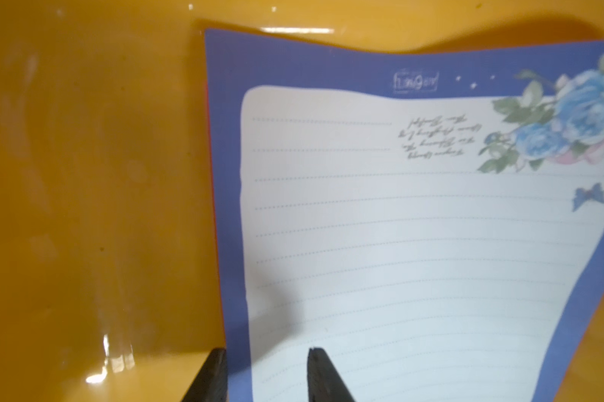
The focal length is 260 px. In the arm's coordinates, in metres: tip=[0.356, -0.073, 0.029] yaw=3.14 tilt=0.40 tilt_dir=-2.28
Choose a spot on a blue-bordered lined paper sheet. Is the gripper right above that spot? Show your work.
Blue-bordered lined paper sheet: at (420, 185)
Going straight down, the gripper lands at: (263, 351)
Offset right in the picture ~ 0.058 m
Offset up in the picture ~ 0.059 m
Picture right, in the arm's axes = (cos(yaw), sin(yaw)) = (cos(3.14), sin(3.14)) = (-1.000, 0.002)
Picture up, in the arm's axes = (-sin(yaw), cos(yaw)) = (-0.002, -1.000)
Move = offset right * picture right + offset up * picture up = 0.058 * (-1.000, 0.002) + 0.059 * (-0.002, -1.000) = (-0.058, -0.059) m
Goal = tip + move = (0.356, -0.073) + (-0.058, -0.059) = (0.298, -0.132) m
Distance to move = sqrt((-0.058)**2 + (-0.059)**2) = 0.083 m
Lined up (within 0.02 m)? 0.083 >= 0.02, so no
